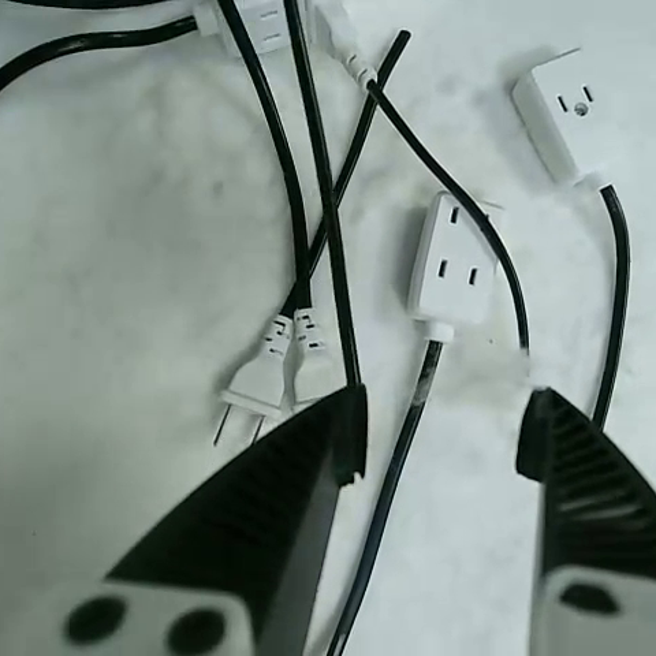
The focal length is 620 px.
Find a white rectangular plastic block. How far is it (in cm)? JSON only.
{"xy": [556, 96], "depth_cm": 25.2}
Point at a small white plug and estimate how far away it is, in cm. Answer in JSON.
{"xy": [256, 390], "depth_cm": 23.4}
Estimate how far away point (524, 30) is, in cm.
27.8
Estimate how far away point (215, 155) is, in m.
0.25
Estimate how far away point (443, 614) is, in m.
0.23
